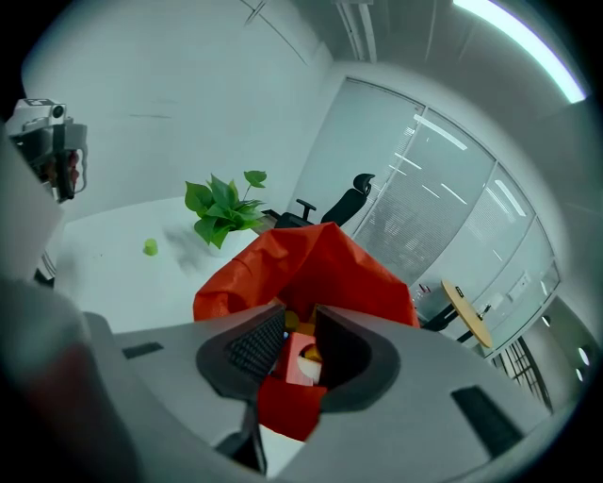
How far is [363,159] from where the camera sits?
1.552 meters

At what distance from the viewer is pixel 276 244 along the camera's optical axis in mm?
150

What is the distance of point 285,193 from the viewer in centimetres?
214.8

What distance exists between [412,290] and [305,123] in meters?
2.751

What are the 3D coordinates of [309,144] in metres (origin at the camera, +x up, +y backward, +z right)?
(1.273, -1.767, 0.131)

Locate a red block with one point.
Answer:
[294, 363]

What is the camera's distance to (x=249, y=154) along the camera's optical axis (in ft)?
4.445

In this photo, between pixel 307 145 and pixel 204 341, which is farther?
pixel 307 145

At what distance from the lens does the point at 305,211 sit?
1.596 metres

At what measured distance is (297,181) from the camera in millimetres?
2049

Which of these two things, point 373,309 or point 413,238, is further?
point 413,238

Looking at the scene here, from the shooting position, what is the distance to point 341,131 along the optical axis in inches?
61.09

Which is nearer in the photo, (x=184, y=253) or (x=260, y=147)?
(x=184, y=253)

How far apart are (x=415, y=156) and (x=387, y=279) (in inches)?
76.30

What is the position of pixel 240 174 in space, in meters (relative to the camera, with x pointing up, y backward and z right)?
(0.682, -1.433, -0.656)

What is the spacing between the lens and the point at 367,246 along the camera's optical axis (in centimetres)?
183.8

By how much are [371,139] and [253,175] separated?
179.5 centimetres

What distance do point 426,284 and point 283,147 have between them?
2661 mm
